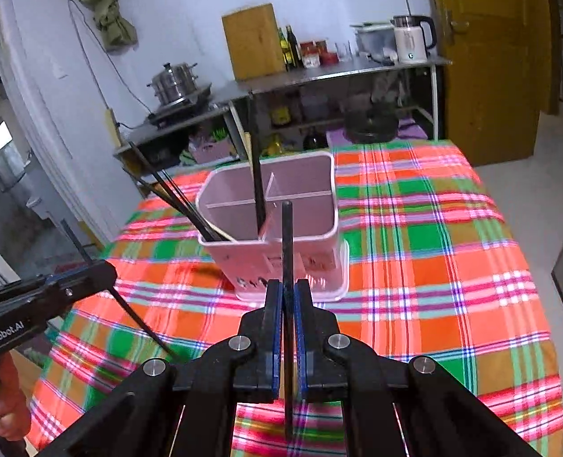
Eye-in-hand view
Compute the depth of the point at 488,157 in camera coordinates. Tell me briefly. 4.5 feet, roughly.
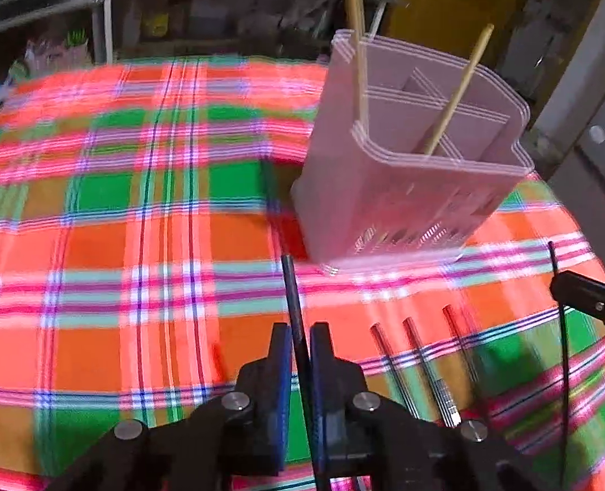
Compute the depth of the point at 497,237 in camera coordinates. Tell me briefly. 1.0 feet, roughly.
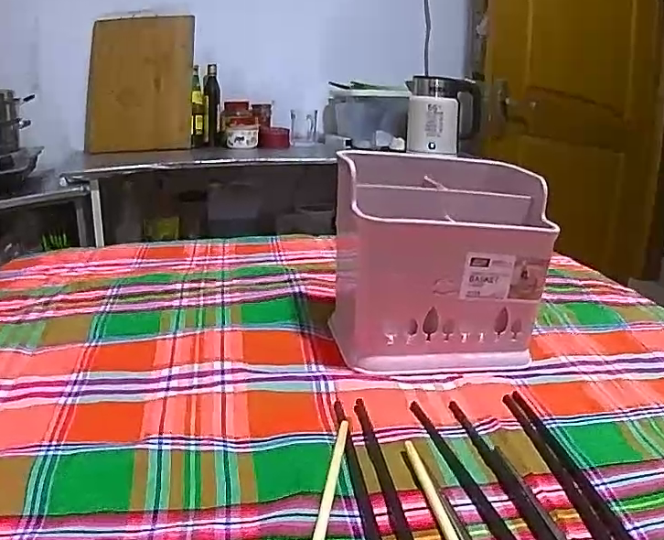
Compute the depth of the point at 176,359 in camera coordinates. Tell me briefly. 1.3 feet, roughly.
